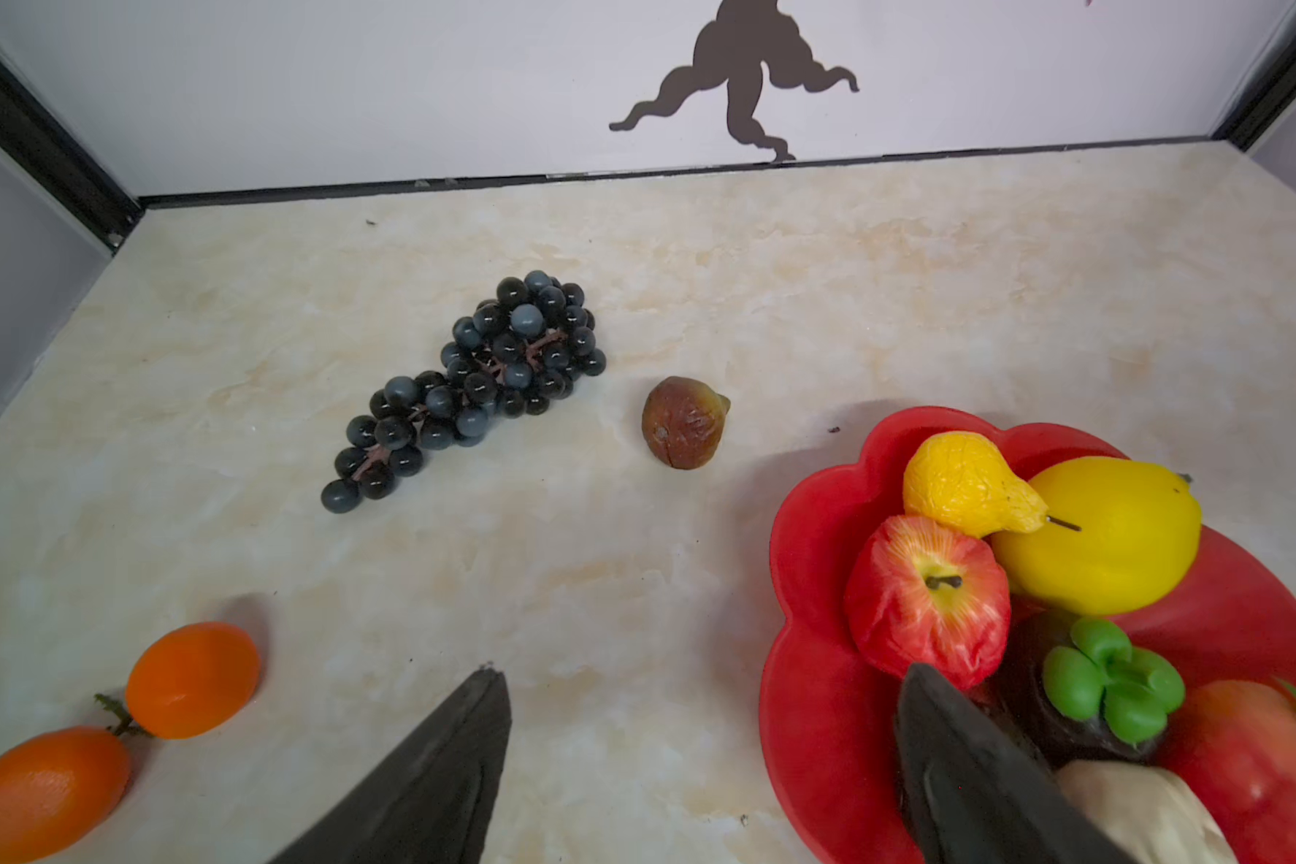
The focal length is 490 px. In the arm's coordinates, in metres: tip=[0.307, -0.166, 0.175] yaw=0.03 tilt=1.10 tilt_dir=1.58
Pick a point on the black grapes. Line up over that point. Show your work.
Black grapes: pixel (472, 388)
Going straight down, the gripper lands at: (682, 760)
Error right in the image ≈ -0.122 m
Error up in the image ≈ 0.164 m
Image right, in the arm's axes = (cos(yaw), sin(yaw)) = (cos(0.03), sin(0.03)) = (1.000, 0.030)
Image up, in the arm's axes = (-sin(yaw), cos(yaw)) = (-0.030, 1.000)
Move = error right × image right + error up × image up = -0.122 × (1.000, 0.030) + 0.164 × (-0.030, 1.000) = (-0.127, 0.160) m
Target = tip + move = (0.307, -0.166) + (-0.127, 0.160) = (0.180, -0.006) m
Distance to move = √((-0.127)² + 0.160²) = 0.204 m
Already lined up (within 0.02 m)? 0.204 ≥ 0.02, so no
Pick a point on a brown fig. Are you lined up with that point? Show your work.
Brown fig: pixel (681, 421)
Going straight down, the gripper lands at: (682, 760)
Error right in the image ≈ -0.003 m
Error up in the image ≈ 0.147 m
Image right, in the arm's axes = (cos(yaw), sin(yaw)) = (cos(0.03), sin(0.03)) = (1.000, 0.030)
Image up, in the arm's axes = (-sin(yaw), cos(yaw)) = (-0.030, 1.000)
Move = error right × image right + error up × image up = -0.003 × (1.000, 0.030) + 0.147 × (-0.030, 1.000) = (-0.007, 0.147) m
Target = tip + move = (0.307, -0.166) + (-0.007, 0.147) = (0.300, -0.019) m
Distance to move = √((-0.007)² + 0.147²) = 0.147 m
Lined up (within 0.02 m)? 0.147 ≥ 0.02, so no
